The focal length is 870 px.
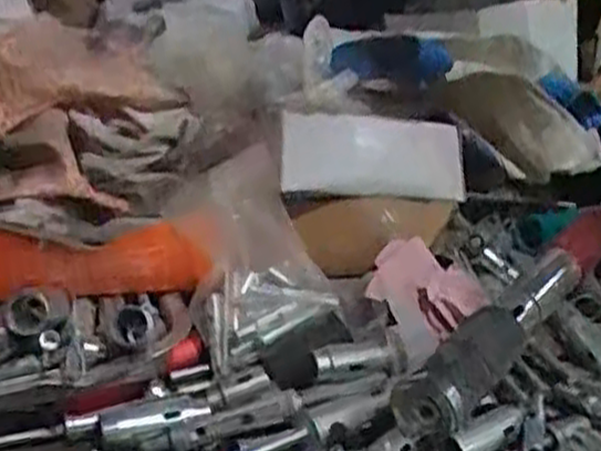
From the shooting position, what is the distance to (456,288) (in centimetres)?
61.2

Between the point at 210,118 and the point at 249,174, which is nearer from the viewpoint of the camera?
the point at 249,174

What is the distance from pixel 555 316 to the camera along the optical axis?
0.620 meters

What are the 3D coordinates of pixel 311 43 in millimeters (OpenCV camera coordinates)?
(9, -143, 688)

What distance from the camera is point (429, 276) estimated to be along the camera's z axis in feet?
2.039

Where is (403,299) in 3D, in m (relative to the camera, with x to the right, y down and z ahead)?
(0.072, 0.052, 0.605)

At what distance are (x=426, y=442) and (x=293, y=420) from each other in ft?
0.263

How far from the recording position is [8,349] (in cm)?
55.5

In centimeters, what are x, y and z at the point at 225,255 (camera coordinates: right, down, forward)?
(-5.2, 2.1, 60.3)

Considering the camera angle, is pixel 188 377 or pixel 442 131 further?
pixel 442 131

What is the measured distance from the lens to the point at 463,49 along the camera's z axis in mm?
721

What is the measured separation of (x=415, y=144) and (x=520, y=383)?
223mm

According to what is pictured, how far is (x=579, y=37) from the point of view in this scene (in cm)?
89.9

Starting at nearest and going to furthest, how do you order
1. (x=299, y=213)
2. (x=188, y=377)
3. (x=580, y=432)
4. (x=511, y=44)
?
(x=580, y=432)
(x=188, y=377)
(x=299, y=213)
(x=511, y=44)

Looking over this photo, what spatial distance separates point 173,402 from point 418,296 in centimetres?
18.4

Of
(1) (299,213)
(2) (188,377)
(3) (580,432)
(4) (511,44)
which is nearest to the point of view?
(3) (580,432)

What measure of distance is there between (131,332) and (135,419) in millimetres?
59

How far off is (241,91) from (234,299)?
8.56 inches

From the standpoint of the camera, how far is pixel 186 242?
0.590m

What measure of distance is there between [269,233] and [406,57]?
18.8 centimetres

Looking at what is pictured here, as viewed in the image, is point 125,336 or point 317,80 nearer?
point 125,336

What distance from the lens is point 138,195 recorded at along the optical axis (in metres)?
0.627

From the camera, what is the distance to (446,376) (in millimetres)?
514
